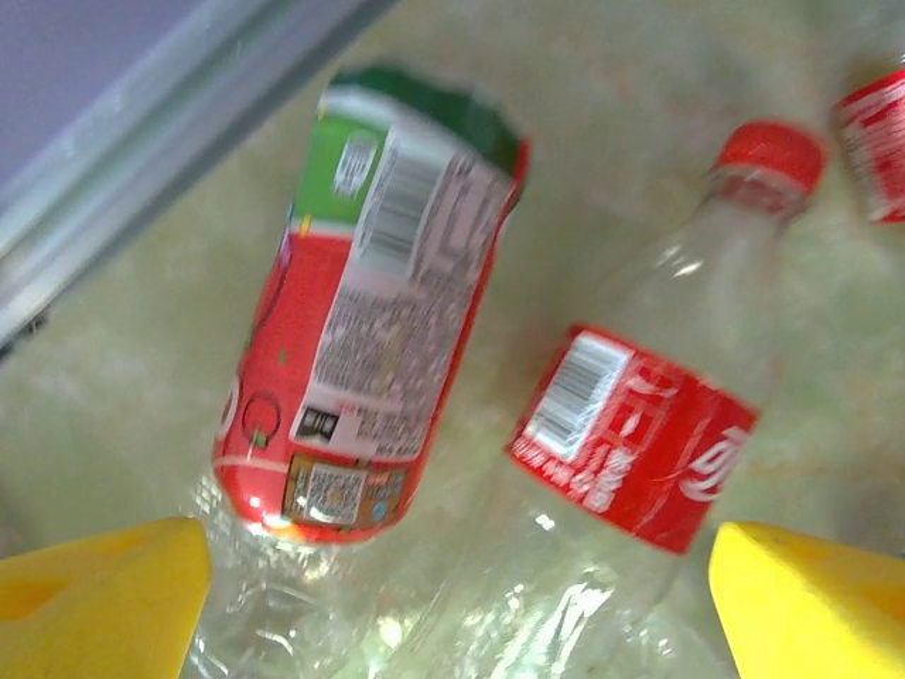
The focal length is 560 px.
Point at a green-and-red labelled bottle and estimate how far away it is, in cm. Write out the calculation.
Pixel: (371, 333)
Endpoints: (285, 530), (441, 86)
Apparent size = √((441 − 285)² + (530 − 86)²) = 471 px
Real size ≈ 11.8 cm
Depth = focal length × real size ÷ apparent size = 560 × 11.8 ÷ 471 = 14.0 cm
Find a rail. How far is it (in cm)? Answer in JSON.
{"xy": [142, 156], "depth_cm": 19.5}
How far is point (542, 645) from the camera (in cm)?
17.0
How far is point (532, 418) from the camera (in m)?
0.164
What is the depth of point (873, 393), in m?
0.214
